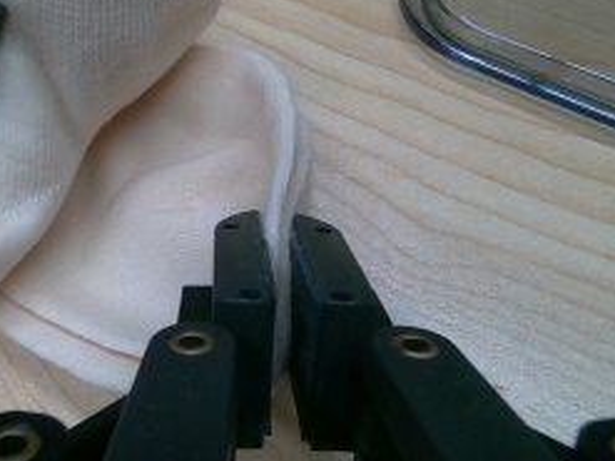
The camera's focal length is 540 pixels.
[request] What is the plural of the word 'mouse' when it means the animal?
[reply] Mice
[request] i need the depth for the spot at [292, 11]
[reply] 15.8 cm
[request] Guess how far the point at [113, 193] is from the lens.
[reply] 11.3 cm
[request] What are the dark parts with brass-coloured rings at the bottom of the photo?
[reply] They are parts of a black gripper.
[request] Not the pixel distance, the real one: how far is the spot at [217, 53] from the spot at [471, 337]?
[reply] 8.3 cm
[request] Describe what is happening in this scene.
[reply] A black gripper is pinching the edge of a soft, pale piece of fabric. The fabric lies on a light surface with visible wood grain. Part of a clear object with a rounded corner shows at the upper right.
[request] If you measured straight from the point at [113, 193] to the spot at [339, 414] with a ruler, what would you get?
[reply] 6.8 cm
